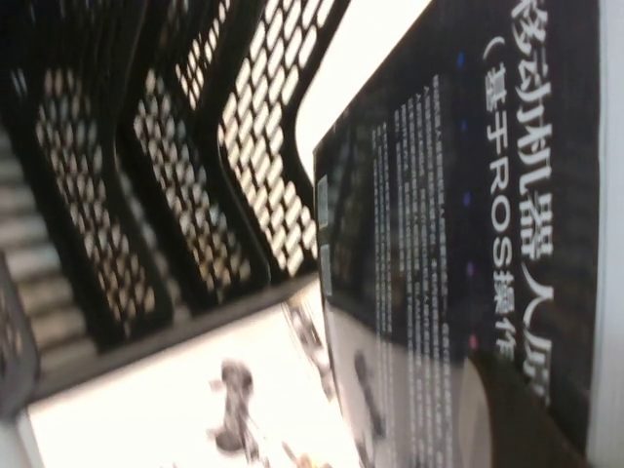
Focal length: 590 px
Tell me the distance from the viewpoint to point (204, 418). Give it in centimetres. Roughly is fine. 43cm.
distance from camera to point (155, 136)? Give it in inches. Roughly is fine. 19in.
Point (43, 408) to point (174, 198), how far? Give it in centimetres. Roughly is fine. 20cm.
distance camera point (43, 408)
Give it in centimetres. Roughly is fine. 36cm.
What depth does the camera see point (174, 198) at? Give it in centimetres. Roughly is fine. 49cm.
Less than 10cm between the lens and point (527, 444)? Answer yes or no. Yes.
